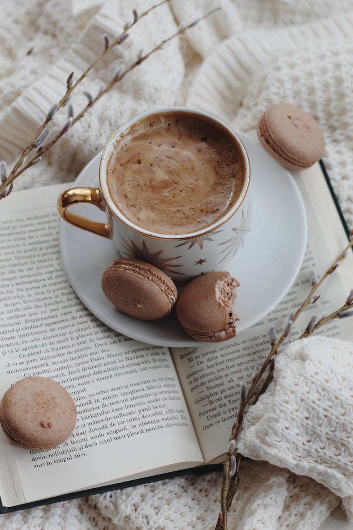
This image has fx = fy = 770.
**Question:** Along the viewing direction, how far away is the coffee cup, in cm? Tell me briefly.
**Answer:** Looks like 44.4cm.

**Question:** please estimate depth for the white saucer
(Unit: cm) Tell me briefly.
**Answer:** 48.4cm or so.

**Question:** What's the z-distance of the frothy coffee from the camera, in cm? Tell me briefly.
**Answer:** 44.9cm or so.

**Question:** I need to know which of the macaron with bite taken out at (209, 307) and the spot at pixel (341, 202) is farther from the camera. Tell me briefly.
**Answer:** Looks like the spot at pixel (341, 202).

**Question:** The cracked macaron shell at (139, 289) is how far from the camera, in cm? Answer in a sentence.
**Answer:** It's roughly 44.2cm from the lens.

**Question:** Checking: how far is the pussy willow branch at (105, 91) from my camera right now, in cm? Tell me briefly.
**Answer:** 48.8cm or so.

**Question:** Distance of the pussy willow branch at (105, 91) relative to the macaron with bite taken out at (209, 307), in cm? Answer in a sentence.
**Answer:** It's about 15.6cm.

**Question:** how far away is the coffee cup at (172, 193) from the cracked macaron shell at (139, 289)
(Unit: cm) Tell me briefly.
**Answer:** About 5.9cm apart.

